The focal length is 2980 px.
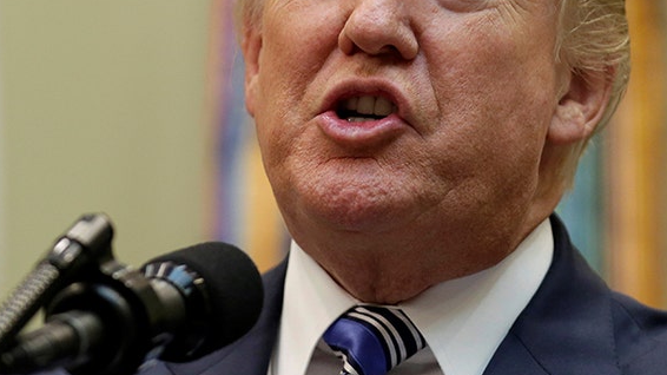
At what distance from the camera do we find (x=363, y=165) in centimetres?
367

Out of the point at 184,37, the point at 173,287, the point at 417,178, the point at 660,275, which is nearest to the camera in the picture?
the point at 173,287

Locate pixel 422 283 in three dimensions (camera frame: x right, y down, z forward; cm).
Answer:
(12, 13, 391)

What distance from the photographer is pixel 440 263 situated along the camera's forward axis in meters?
3.87

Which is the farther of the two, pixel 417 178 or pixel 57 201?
pixel 57 201

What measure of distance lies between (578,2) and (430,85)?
49 centimetres

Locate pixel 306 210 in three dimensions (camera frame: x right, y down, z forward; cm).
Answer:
(-3, 3, 374)

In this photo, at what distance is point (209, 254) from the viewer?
2952 mm

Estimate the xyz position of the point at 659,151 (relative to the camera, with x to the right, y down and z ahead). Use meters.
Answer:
(0.79, -0.09, 7.20)

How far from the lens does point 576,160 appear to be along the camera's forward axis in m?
4.31

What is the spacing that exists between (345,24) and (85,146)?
216 inches

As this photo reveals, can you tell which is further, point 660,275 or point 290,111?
point 660,275

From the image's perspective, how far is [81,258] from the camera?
8.55 feet

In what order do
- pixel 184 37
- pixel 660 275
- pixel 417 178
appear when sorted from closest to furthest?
pixel 417 178 < pixel 660 275 < pixel 184 37

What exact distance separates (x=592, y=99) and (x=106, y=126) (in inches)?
198

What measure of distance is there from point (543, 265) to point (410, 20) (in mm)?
503

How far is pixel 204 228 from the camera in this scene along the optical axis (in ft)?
28.3

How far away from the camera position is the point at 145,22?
9048 mm

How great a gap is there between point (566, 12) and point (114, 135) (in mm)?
5137

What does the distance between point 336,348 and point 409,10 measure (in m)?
0.45

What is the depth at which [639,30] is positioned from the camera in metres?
7.20

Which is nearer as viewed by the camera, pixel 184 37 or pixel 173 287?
pixel 173 287

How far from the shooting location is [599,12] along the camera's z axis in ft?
13.9
